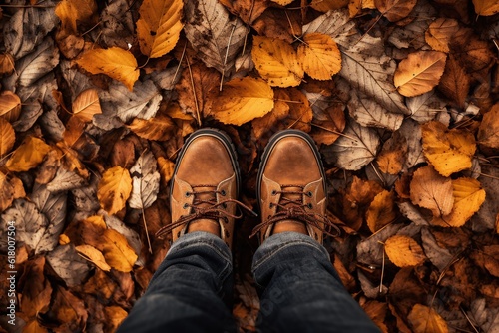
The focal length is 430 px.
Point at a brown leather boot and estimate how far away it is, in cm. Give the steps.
Pixel: (205, 186)
Endpoints: (199, 230), (212, 129)
Apparent size = √((212 - 199)² + (230 - 129)²) = 102 px
Physical size ≈ 17.4 cm
Depth = focal length × physical size / apparent size = 430 × 17.4 / 102 = 73.4 cm
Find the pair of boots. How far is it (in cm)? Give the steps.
Pixel: (274, 186)
Endpoints: (171, 186), (326, 190)
Apparent size = √((326 - 171)² + (190 - 186)²) = 155 px
Physical size ≈ 26.3 cm
Depth = focal length × physical size / apparent size = 430 × 26.3 / 155 = 73.0 cm
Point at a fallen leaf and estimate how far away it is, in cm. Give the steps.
Pixel: (243, 101)
Endpoints: (210, 112), (272, 91)
Apparent size = √((272 - 210)² + (112 - 91)²) = 65 px
Physical size ≈ 10.6 cm
Depth = focal length × physical size / apparent size = 430 × 10.6 / 65 = 70.1 cm
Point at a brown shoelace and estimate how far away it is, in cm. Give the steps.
Pixel: (206, 210)
Endpoints: (156, 232), (243, 203)
Apparent size = √((243 - 156)² + (232 - 203)²) = 92 px
Physical size ≈ 15.2 cm
Depth = focal length × physical size / apparent size = 430 × 15.2 / 92 = 71.0 cm
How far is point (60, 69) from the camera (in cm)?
71.5
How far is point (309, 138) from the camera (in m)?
0.72
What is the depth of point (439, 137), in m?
0.69
